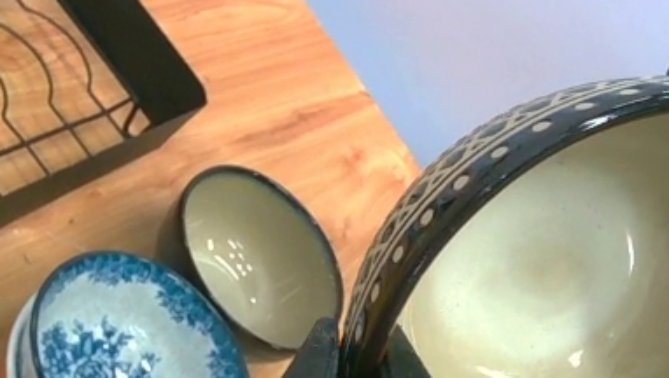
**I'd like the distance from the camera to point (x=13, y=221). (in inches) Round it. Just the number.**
15

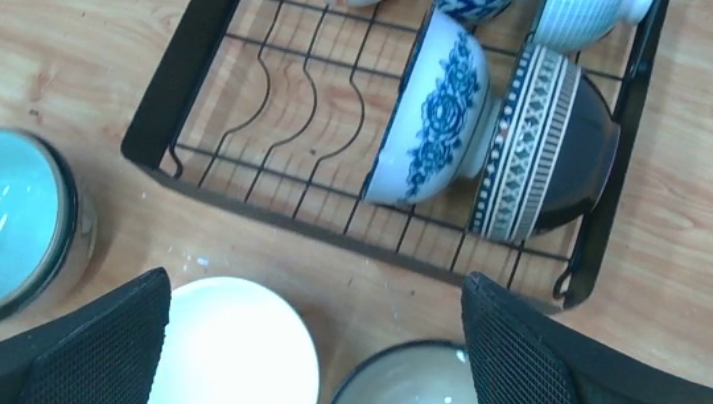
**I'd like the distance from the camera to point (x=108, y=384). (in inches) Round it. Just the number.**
4

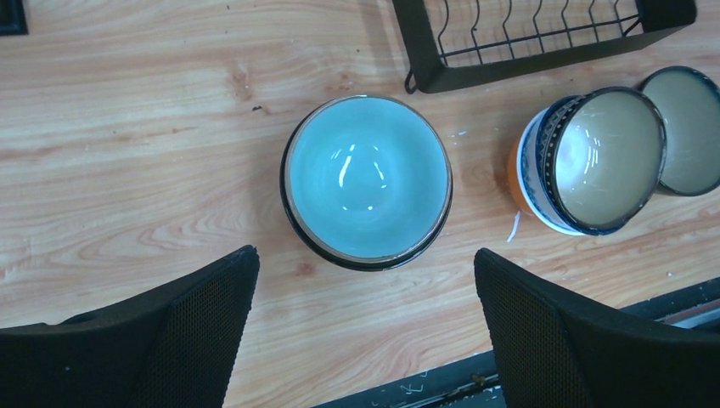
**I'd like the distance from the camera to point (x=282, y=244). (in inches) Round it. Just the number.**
12

